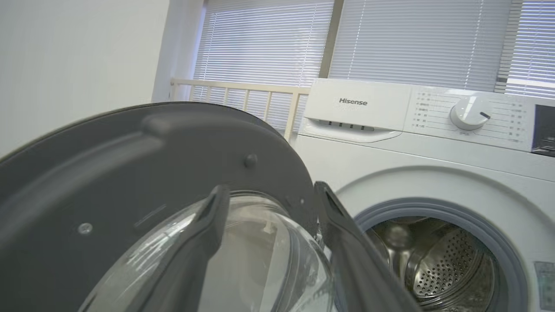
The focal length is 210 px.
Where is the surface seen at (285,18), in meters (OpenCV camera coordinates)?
(0.049, -0.688, 1.102)

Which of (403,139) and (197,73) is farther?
(197,73)

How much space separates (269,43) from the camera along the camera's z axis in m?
1.133

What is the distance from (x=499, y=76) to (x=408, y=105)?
82.9 cm

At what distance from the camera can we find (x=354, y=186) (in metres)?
0.394

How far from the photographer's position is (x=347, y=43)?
1009mm

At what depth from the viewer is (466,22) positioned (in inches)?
33.79

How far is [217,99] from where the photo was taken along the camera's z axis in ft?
3.911

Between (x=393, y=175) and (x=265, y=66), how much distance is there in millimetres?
952

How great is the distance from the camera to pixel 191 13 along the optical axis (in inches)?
47.54

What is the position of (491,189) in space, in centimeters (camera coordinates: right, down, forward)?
(32.6, 5.7, 31.3)

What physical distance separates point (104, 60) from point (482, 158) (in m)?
1.637

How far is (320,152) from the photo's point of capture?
1.367ft

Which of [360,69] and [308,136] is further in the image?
[360,69]

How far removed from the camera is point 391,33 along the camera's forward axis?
3.127ft

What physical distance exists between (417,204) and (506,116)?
0.616 feet

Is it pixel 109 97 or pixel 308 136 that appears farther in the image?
pixel 109 97

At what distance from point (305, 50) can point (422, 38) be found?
20.41 inches

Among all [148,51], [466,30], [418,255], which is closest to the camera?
[418,255]

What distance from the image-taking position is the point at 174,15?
43.70 inches

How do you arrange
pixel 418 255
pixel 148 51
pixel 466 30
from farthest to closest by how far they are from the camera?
pixel 148 51, pixel 466 30, pixel 418 255

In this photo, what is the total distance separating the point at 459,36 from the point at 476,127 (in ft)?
2.765

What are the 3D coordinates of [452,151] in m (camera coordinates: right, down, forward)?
(0.278, -0.001, 0.333)
